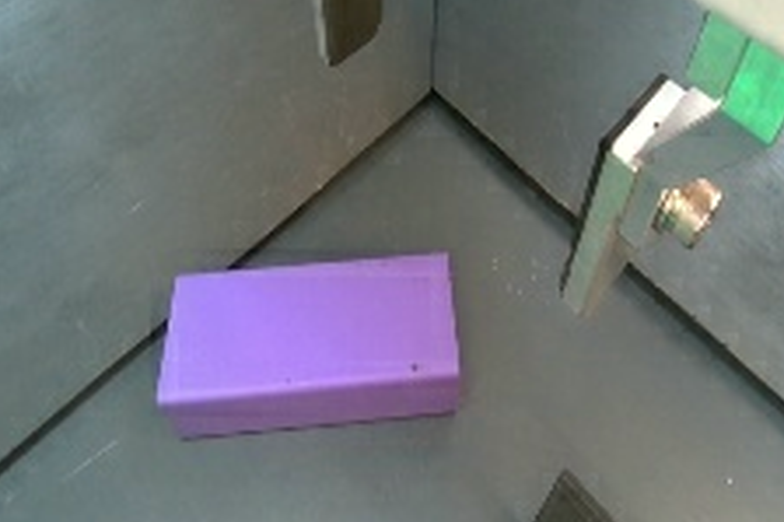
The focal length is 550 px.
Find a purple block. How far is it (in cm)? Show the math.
Pixel: (351, 341)
Endpoints: (165, 358), (451, 333)
Size in pixels = sqrt((451 - 165)^2 + (358 - 333)^2) = 287 px
Physical size ≈ 14.6 cm
Depth = focal length * physical size / size in pixels = 550 * 14.6 / 287 = 28.0 cm
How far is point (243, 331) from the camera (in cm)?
28.5
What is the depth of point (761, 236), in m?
0.300
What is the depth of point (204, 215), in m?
0.328
